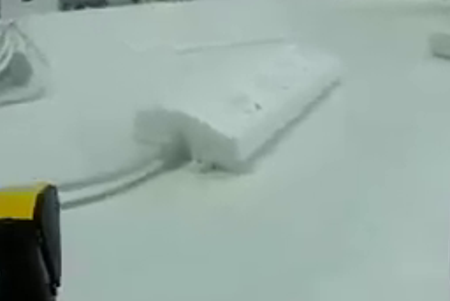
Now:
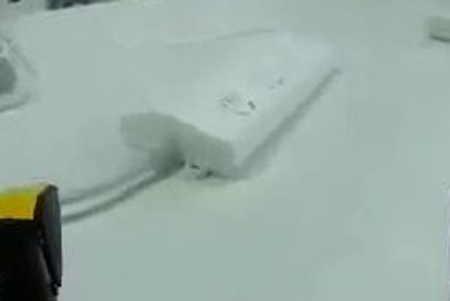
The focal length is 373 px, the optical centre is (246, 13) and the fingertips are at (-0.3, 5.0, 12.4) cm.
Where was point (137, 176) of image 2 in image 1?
[146, 167]
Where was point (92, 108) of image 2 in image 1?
[106, 103]
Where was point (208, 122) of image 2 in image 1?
[216, 120]
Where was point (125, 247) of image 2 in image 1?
[131, 229]
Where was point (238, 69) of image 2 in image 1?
[246, 74]
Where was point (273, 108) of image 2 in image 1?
[279, 110]
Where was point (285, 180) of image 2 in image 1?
[286, 176]
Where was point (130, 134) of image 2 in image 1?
[140, 129]
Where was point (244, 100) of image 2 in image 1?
[251, 102]
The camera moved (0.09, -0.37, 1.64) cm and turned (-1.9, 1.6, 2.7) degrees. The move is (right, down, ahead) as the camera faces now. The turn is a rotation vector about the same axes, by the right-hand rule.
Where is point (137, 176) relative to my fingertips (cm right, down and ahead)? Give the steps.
In image 1: (146, 167)
Lens distortion: too large to triangulate
Depth ≈ 20.3 cm
Right of the camera ≈ -6.6 cm
Down from the camera ≈ 9.8 cm
Offset = (right, down, depth) - fingertips = (-6.6, 9.8, 20.3) - (-0.3, 5.0, 12.4) = (-6.3, 4.8, 7.9) cm
Between the fingers? no
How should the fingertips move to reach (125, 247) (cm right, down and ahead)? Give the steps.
In image 1: (131, 229)
Lens distortion: too large to triangulate
Depth ≈ 14.3 cm
Right of the camera ≈ -5.7 cm
Down from the camera ≈ 10.9 cm
Offset = (right, down, depth) - fingertips = (-5.7, 10.9, 14.3) - (-0.3, 5.0, 12.4) = (-5.4, 5.9, 1.9) cm
Between the fingers? no
